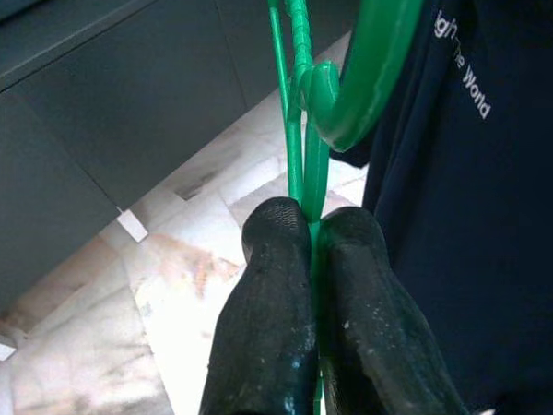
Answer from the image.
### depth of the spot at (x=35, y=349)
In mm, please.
Approximately 837 mm.

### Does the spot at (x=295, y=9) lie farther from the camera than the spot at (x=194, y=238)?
No.

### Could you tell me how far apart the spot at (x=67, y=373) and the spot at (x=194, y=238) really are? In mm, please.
Approximately 398 mm.

